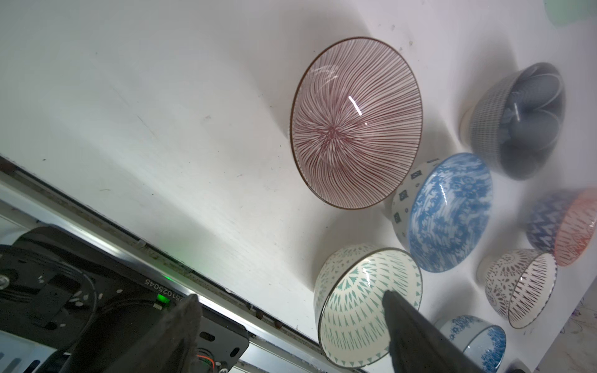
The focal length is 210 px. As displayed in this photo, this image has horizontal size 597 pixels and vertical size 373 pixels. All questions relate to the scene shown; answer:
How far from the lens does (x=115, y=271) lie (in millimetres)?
160

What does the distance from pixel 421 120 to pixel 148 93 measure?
0.21m

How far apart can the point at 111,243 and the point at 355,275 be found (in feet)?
0.78

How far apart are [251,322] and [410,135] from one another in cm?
23.2

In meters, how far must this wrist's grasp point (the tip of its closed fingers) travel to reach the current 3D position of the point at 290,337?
0.19

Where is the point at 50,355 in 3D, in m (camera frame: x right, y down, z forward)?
(-0.168, 0.110, 0.143)

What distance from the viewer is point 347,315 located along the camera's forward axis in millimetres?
237

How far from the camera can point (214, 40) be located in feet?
0.53

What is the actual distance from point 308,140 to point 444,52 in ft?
0.62

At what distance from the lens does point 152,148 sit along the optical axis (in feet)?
0.53

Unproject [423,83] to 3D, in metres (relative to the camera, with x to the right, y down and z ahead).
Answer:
(0.143, -0.105, 0.232)

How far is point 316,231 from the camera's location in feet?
0.74

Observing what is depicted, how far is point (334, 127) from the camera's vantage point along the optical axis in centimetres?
19.9

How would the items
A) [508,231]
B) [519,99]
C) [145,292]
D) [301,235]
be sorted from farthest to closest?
[508,231] → [519,99] → [301,235] → [145,292]

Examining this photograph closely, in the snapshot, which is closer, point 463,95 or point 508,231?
point 463,95

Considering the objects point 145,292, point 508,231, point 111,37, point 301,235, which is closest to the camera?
point 111,37

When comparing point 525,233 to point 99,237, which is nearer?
point 99,237

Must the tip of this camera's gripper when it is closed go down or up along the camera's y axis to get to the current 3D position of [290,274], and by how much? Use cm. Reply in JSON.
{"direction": "down", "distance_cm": 4.1}

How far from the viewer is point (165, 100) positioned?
15.8 cm

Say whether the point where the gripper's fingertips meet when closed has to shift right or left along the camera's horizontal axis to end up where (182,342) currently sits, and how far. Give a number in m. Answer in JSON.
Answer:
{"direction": "left", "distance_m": 0.043}

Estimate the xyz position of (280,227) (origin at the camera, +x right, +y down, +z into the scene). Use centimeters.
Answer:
(-1.5, 4.1, 21.1)

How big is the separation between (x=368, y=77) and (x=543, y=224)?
36.1 centimetres

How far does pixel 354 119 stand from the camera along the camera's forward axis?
199mm

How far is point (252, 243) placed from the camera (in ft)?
0.67

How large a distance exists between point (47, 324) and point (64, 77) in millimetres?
160

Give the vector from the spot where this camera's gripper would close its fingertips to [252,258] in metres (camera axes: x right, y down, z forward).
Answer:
(-0.042, 0.018, 0.112)

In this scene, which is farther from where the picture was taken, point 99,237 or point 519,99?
point 519,99
